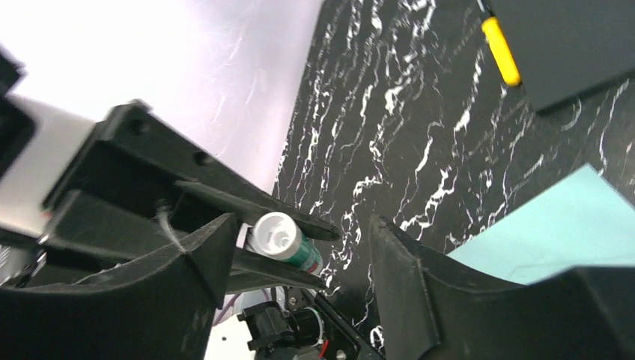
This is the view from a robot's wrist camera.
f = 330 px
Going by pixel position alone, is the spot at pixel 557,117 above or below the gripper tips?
The spot at pixel 557,117 appears above the gripper tips in the frame.
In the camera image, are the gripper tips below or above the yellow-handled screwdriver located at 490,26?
The gripper tips appear below the yellow-handled screwdriver located at 490,26 in the camera image.
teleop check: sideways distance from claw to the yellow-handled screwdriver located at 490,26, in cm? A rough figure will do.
21 cm to the right.
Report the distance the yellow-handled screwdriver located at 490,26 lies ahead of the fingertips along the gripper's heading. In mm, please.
The yellow-handled screwdriver located at 490,26: 287 mm.
